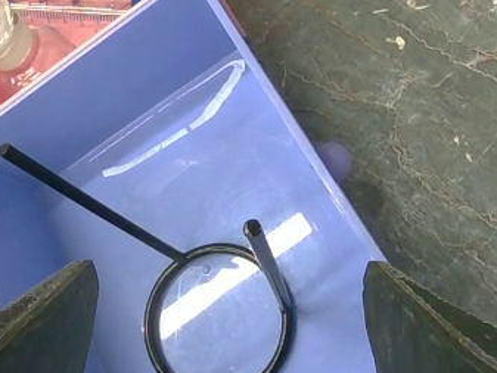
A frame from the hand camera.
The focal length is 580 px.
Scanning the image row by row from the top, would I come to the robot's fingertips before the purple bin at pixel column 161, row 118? no
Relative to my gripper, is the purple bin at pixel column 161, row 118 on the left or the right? left
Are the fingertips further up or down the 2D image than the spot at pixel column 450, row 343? up
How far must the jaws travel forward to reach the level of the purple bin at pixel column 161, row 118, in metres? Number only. 0.183
